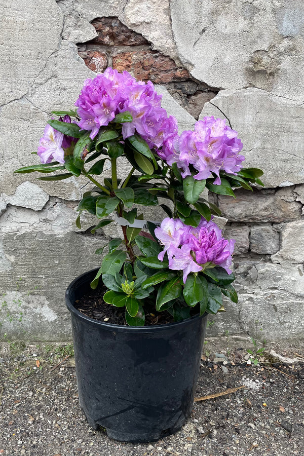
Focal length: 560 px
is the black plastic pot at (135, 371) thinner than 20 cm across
no
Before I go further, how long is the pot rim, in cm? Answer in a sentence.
I'd put the pot rim at 27.6 cm.
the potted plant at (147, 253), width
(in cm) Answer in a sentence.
I'd estimate 45.0 cm.
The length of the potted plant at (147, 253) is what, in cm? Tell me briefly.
Looks like 69.7 cm.
